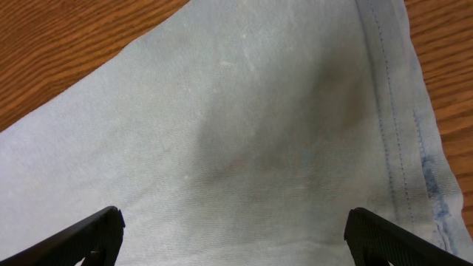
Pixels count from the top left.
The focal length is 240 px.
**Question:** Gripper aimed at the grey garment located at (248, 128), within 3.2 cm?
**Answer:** yes

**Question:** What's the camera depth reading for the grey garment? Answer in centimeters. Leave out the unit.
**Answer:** 14.6

